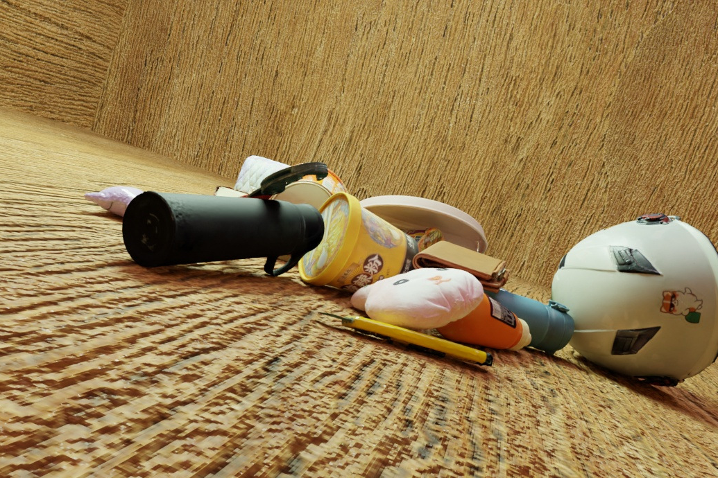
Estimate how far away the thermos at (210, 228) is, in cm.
66.7
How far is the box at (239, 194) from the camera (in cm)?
91.7
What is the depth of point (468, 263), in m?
0.775
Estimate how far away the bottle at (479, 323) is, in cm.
73.8
